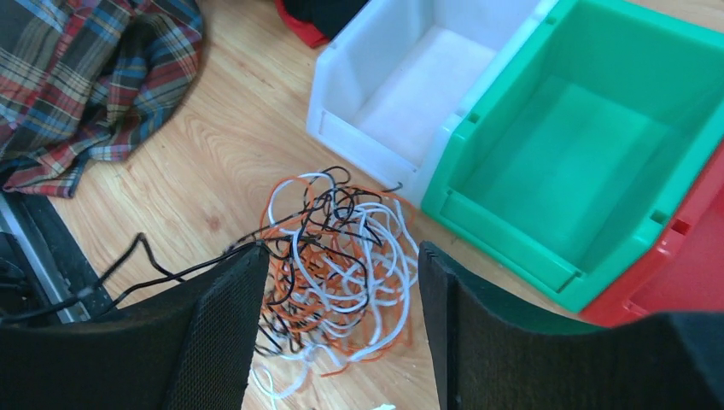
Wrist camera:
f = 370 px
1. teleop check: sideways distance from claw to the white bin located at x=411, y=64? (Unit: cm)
Maybe 5.5 cm right.
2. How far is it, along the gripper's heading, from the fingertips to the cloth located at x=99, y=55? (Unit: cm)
About 24.6 cm.
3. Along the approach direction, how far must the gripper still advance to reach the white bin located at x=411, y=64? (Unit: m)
Still 0.246 m.
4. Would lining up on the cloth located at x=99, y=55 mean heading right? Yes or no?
no
